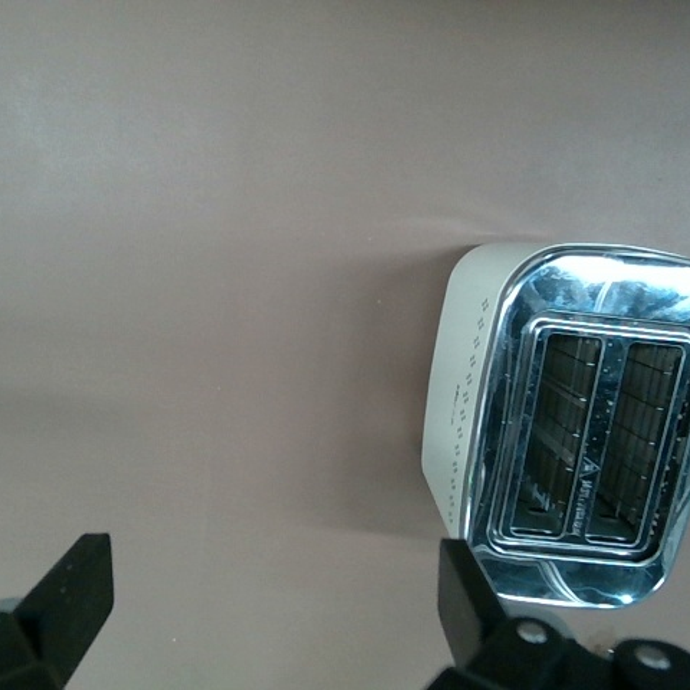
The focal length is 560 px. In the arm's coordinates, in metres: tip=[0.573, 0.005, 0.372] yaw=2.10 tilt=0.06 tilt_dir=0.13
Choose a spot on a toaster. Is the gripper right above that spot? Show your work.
Toaster: pixel (587, 417)
Going straight down, the gripper lands at: (310, 344)
Offset right in the picture ≈ 0.183 m
Offset up in the picture ≈ -0.021 m
Picture right, in the arm's axes = (cos(yaw), sin(yaw)) = (cos(2.10), sin(2.10)) = (-0.505, 0.863)
Picture up, in the arm's axes = (-sin(yaw), cos(yaw)) = (-0.863, -0.505)
Move = offset right · picture right + offset up · picture up = 0.183 · (-0.505, 0.863) + (-0.021) · (-0.863, -0.505) = (-0.074, 0.169) m
New position = tip + move = (0.573, 0.005) + (-0.074, 0.169) = (0.499, 0.174) m
Distance to move = √((-0.074)² + 0.169²) = 0.184 m
Lined up (within 0.02 m)? 0.184 ≥ 0.02, so no
